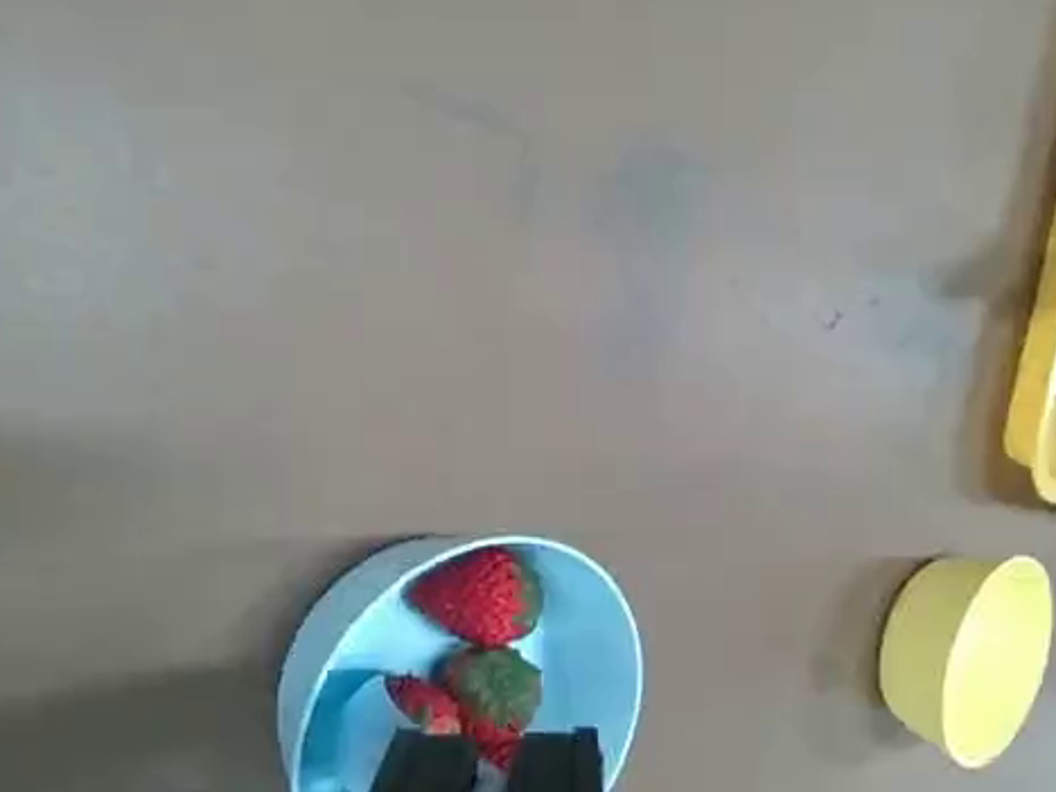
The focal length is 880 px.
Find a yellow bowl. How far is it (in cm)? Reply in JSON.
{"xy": [978, 698], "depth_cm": 51.0}
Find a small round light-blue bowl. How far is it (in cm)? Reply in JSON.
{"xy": [576, 657], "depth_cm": 30.4}
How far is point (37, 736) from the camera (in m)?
0.227
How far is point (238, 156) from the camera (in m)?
0.233
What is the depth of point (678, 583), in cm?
37.0
